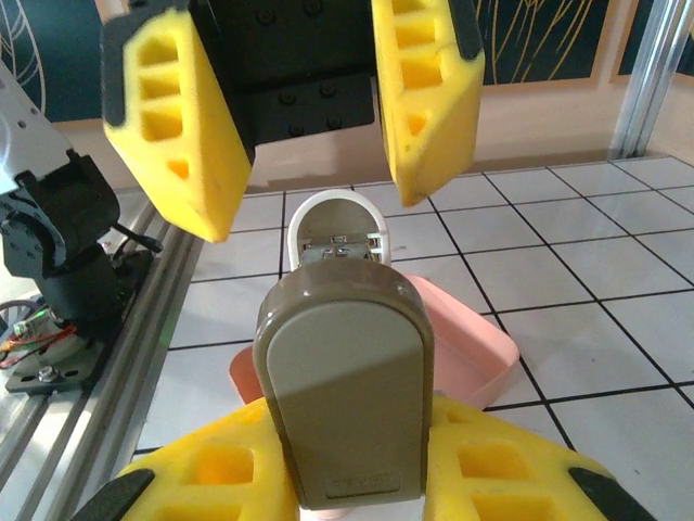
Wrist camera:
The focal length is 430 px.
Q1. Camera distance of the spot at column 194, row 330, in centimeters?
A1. about 40.1 cm

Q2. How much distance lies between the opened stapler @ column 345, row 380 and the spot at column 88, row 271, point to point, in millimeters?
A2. about 389 mm

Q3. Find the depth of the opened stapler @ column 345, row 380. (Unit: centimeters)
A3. about 6.7 cm

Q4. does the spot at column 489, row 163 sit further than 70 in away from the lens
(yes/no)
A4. no

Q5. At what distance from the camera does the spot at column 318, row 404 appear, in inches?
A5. about 2.7 in

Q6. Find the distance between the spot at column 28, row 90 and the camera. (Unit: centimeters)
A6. about 59.0 cm

